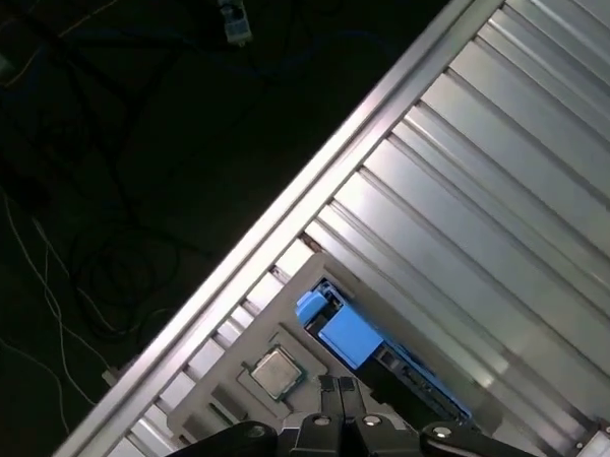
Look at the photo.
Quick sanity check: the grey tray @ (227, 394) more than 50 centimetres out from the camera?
no
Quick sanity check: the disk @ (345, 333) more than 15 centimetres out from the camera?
yes
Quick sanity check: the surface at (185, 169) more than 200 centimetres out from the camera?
no
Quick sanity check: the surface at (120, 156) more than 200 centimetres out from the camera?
no
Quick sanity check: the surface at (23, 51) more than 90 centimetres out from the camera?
yes
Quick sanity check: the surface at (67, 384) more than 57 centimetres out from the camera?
yes
